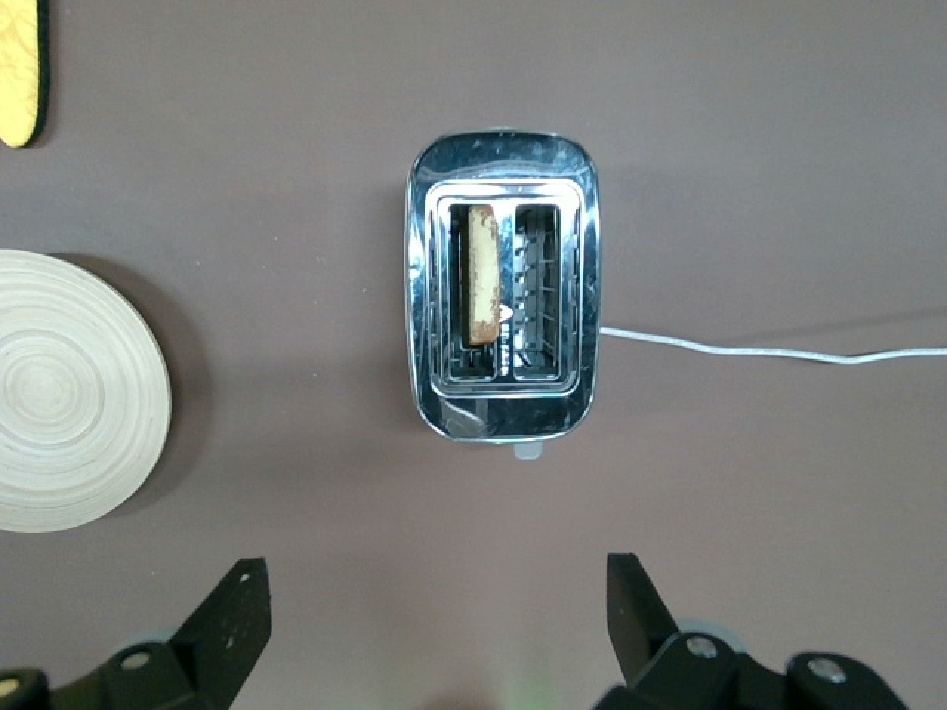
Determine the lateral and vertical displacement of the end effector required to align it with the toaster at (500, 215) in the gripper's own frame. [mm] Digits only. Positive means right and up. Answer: [32, 137]
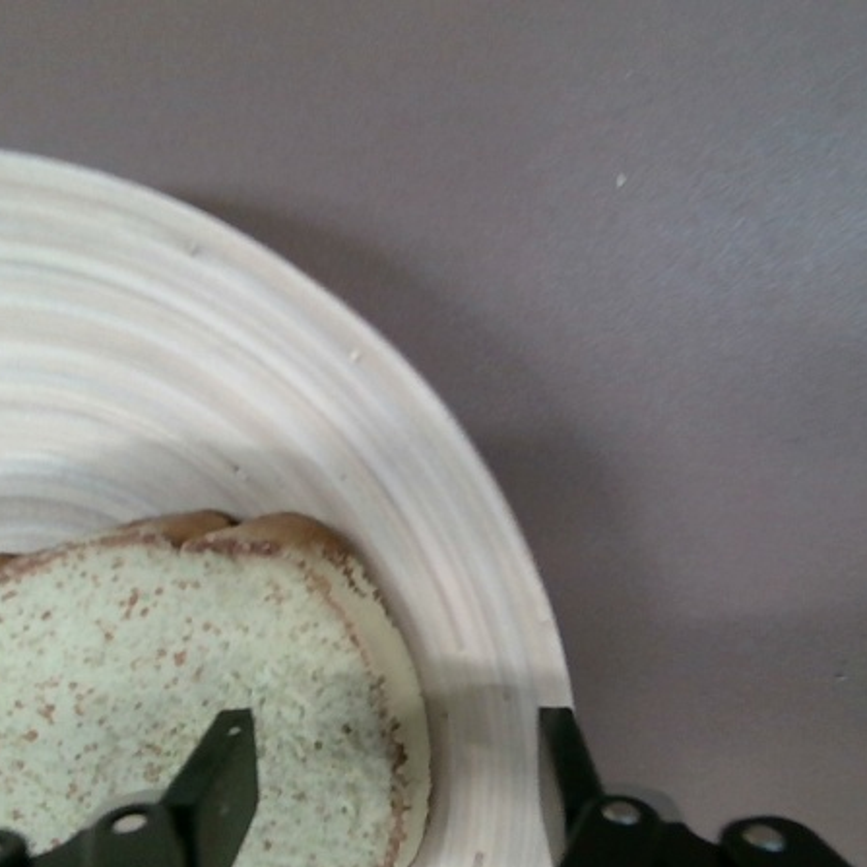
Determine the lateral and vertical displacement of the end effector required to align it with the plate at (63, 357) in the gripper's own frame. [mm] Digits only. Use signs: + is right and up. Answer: [-84, 84]
